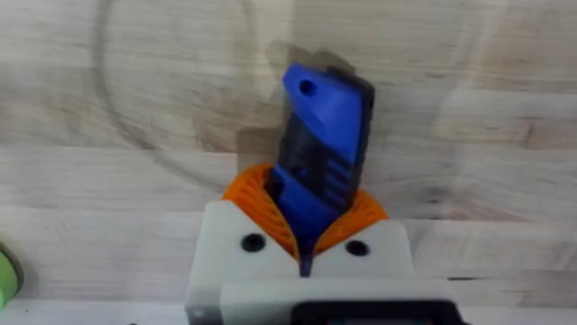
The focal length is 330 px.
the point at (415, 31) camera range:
16.3cm
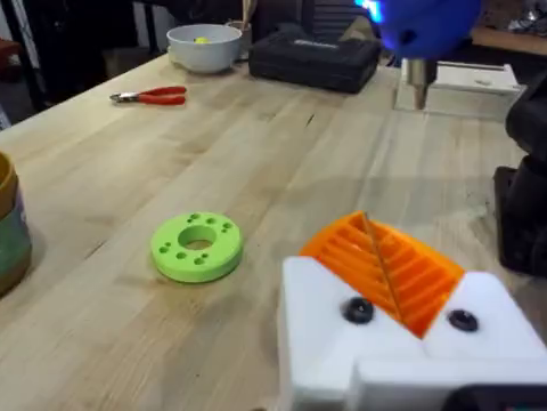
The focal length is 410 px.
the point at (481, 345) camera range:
10.7cm
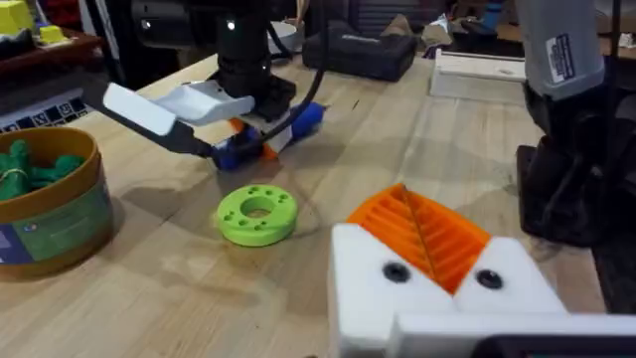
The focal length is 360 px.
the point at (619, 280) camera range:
34.4cm
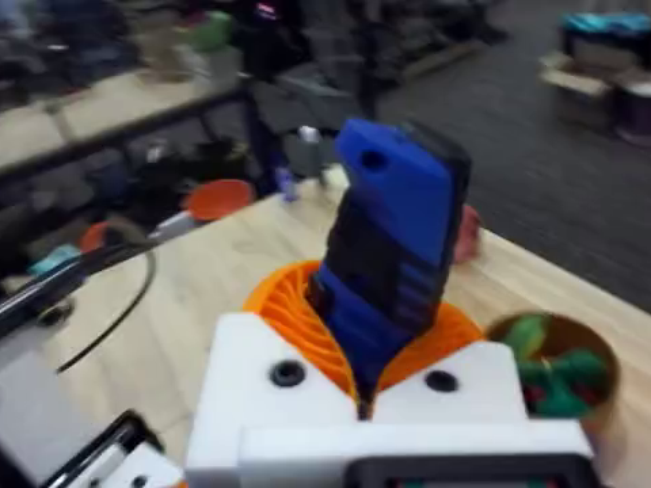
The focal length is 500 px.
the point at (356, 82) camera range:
311.3cm
